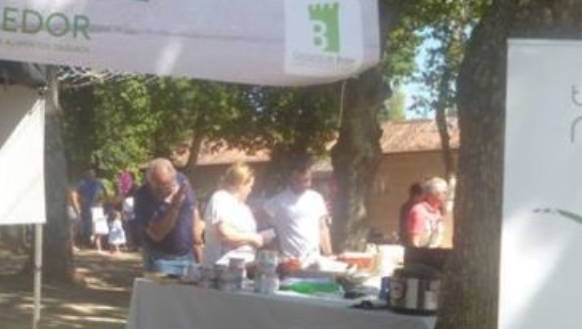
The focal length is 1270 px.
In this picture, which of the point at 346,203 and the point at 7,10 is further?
the point at 346,203

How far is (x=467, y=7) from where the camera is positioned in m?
27.2

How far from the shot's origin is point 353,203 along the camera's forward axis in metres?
19.2

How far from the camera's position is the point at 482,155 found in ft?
18.4

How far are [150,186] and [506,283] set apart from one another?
5.63 m

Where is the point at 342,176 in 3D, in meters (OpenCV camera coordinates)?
(0.77, 0.18, 19.45)

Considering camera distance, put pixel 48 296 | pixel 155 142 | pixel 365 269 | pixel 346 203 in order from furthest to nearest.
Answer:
pixel 155 142, pixel 346 203, pixel 48 296, pixel 365 269

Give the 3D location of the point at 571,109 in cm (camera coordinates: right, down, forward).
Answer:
(104, -20, 482)

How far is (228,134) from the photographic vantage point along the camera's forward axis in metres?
42.7

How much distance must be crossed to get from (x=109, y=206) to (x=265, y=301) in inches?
942

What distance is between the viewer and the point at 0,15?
19.0 ft

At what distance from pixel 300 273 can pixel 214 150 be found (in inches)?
1716

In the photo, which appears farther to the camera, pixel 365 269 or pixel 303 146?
pixel 303 146

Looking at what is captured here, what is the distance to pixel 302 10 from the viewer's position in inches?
248

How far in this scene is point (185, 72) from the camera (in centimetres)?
606

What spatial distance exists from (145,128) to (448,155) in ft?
47.4

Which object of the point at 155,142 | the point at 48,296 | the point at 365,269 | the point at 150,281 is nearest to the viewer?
the point at 150,281

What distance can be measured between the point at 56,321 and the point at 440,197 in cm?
406

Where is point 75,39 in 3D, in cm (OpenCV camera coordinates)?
(-100, -58, 586)

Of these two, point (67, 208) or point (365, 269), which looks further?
point (67, 208)

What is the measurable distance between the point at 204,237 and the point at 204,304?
1651mm

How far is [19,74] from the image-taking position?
25.8 ft

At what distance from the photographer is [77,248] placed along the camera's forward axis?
1170 inches
